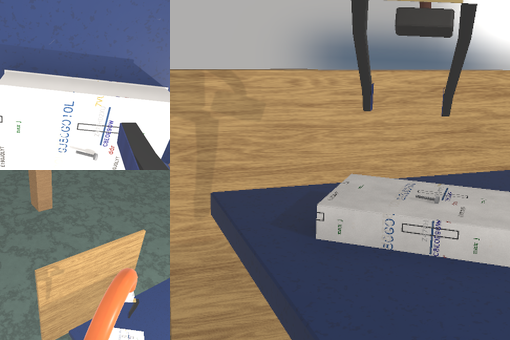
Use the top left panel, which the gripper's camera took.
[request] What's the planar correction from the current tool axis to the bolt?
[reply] Move the gripper 1.5 inches to the right and 3.6 inches down.
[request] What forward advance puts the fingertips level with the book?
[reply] The book: 2.9 inches.
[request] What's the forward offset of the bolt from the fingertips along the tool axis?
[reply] Approximately 2.7 inches.
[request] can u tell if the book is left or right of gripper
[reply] Confirmed: right.
